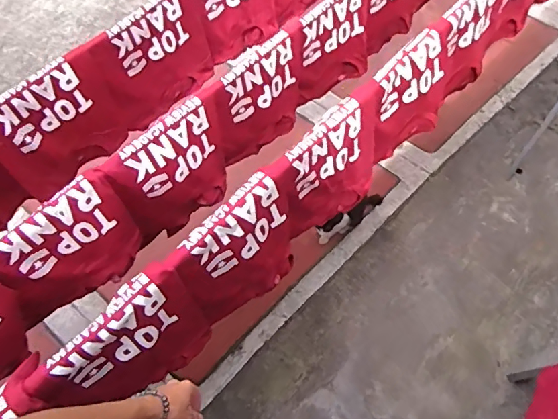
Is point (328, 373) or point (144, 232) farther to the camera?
point (328, 373)

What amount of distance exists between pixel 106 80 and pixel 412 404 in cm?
130.5

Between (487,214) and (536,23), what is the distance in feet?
3.055

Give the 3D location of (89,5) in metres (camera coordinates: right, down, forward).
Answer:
(-0.924, -0.992, 2.255)

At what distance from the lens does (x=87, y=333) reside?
2.782 ft

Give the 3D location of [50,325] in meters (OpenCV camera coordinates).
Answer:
(-0.770, 0.390, 1.550)

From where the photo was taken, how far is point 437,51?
3.964 ft

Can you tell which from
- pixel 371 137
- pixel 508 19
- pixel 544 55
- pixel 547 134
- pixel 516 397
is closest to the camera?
pixel 371 137

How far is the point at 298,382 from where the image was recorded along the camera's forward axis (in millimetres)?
1369

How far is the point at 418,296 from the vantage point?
1488 millimetres

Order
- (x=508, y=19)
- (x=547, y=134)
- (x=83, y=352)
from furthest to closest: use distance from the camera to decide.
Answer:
1. (x=547, y=134)
2. (x=508, y=19)
3. (x=83, y=352)

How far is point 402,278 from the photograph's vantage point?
4.966 feet

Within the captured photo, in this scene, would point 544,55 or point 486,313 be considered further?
point 544,55

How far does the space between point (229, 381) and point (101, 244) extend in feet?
1.932

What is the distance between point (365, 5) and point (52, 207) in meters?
1.026

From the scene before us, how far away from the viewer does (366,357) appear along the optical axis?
1.376 m

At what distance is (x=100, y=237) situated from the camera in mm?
1083

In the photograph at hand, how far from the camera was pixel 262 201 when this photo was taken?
1012 millimetres

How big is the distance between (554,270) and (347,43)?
3.446 feet

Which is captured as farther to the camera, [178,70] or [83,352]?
[178,70]

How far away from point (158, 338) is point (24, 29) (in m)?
1.848

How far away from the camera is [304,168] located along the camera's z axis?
3.501 feet

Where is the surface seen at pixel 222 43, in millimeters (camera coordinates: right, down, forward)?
(-189, -553, 1542)
